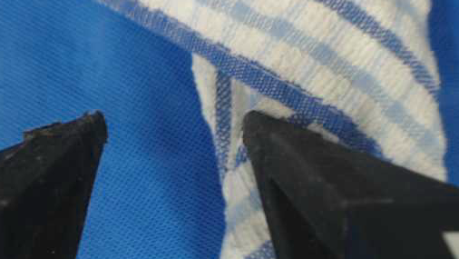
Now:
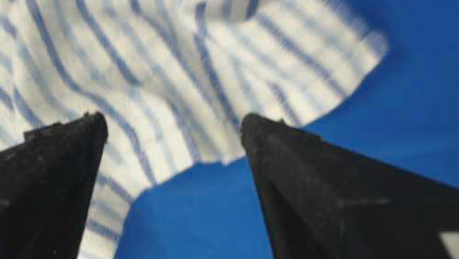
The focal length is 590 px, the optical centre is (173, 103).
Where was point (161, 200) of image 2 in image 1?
[114, 176]
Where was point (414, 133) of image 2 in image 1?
out of view
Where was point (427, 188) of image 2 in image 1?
on the gripper
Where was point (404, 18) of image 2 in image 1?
out of view
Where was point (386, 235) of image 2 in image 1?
on the gripper
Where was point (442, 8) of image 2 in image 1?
out of view
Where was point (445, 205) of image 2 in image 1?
on the gripper
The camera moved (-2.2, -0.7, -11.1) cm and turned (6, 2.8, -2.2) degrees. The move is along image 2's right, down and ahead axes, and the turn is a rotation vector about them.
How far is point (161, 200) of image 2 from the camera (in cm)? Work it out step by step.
Same point in image 1: (114, 176)
Lens distortion: small
With the camera's turn undone = (114, 176) rotated by (-6, -2.8, 2.2) degrees = (79, 237)
Disparity in x = 79 - 161 = -82 px
Pixels from centre = 79 - 173 = -94 px
Depth = (focal length × move right - pixels from centre × move ahead) / disparity = (590 × (-2.2) - (-94) × (-11.1)) / (-82) = (-1298 - 1043.4) / (-82) = -2341.4 / (-82) = 28.6 cm
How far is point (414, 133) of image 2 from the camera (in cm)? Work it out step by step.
Same point in image 1: out of view, so can't triangulate
Depth ≈ 28.1 cm
